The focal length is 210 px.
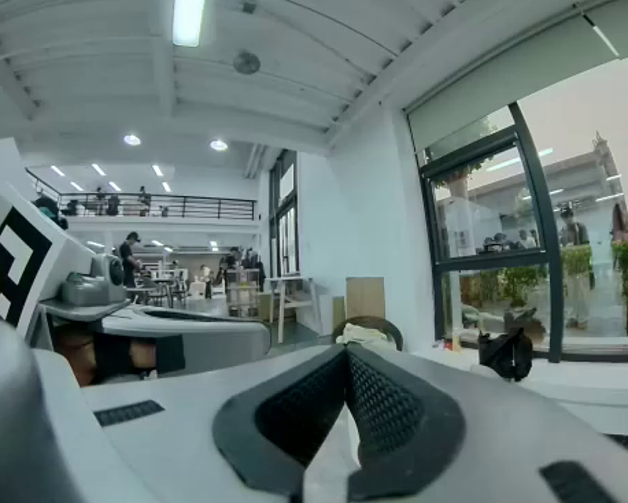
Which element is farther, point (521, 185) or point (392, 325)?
point (392, 325)

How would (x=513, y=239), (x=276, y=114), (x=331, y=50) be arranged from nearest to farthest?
1. (x=513, y=239)
2. (x=331, y=50)
3. (x=276, y=114)

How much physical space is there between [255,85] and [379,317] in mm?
2480

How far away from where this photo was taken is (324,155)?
2652 millimetres

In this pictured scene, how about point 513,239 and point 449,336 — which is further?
point 449,336

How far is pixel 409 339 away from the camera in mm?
1467

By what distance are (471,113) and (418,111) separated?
1.841 feet

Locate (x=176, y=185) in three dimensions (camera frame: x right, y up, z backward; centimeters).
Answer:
(-438.7, 198.7, -586.0)

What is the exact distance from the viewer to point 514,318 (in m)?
0.991

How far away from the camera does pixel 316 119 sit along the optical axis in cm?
225.0

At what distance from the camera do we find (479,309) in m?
1.256

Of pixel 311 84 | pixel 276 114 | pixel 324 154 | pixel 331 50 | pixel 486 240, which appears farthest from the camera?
pixel 324 154

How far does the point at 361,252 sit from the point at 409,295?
27.96 inches

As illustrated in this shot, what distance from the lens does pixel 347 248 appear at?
2287 millimetres

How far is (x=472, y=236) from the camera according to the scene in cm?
126.0

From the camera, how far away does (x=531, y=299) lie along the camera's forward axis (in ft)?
2.916

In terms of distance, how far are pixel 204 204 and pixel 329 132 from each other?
5.224 meters

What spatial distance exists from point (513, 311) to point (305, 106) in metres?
2.750

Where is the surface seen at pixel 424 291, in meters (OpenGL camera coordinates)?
(0.867, -0.328, -1.478)

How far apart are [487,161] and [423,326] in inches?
53.78

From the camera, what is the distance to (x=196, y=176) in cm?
610.3

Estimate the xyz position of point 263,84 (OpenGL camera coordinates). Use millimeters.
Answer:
(-547, 1617, -1675)

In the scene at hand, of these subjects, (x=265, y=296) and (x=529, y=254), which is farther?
(x=265, y=296)
